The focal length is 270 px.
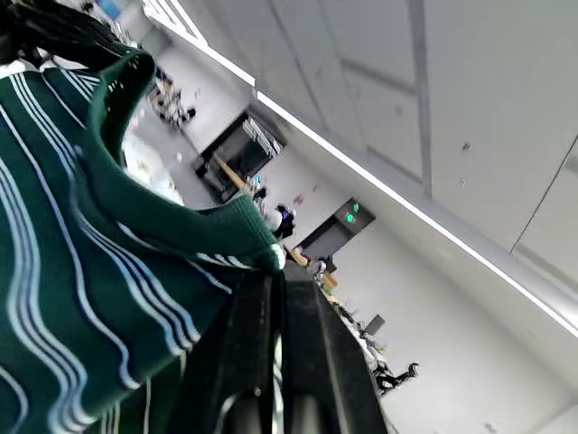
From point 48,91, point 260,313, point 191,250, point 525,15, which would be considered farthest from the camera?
point 525,15

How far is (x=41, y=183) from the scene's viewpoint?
15.3 cm

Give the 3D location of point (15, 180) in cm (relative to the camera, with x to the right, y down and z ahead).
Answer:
(-15.4, -3.1, 15.3)

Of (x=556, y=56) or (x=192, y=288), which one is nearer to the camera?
(x=192, y=288)

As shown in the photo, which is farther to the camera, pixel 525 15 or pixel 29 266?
pixel 525 15

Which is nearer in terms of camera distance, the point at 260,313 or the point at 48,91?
the point at 260,313

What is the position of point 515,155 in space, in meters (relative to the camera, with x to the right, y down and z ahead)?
(1.414, -0.490, 1.704)

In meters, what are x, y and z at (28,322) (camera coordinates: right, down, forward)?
(-0.113, 0.038, 0.118)

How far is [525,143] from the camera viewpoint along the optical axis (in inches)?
62.77

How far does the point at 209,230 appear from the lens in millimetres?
92

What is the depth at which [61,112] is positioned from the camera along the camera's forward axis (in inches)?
7.49

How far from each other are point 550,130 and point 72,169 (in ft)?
6.682

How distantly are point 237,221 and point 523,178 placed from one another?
2.313 meters

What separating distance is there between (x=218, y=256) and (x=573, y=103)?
1.890 meters

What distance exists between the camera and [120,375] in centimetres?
10.9

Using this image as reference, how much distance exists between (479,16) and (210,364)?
1.900m

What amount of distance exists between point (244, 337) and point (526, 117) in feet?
6.688

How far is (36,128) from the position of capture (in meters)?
0.177

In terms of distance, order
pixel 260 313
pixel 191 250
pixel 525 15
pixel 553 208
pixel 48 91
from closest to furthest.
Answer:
1. pixel 260 313
2. pixel 191 250
3. pixel 48 91
4. pixel 525 15
5. pixel 553 208

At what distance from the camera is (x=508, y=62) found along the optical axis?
1353 millimetres

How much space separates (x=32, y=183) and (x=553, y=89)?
1.918m

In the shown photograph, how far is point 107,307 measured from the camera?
0.387ft

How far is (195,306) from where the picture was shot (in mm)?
105
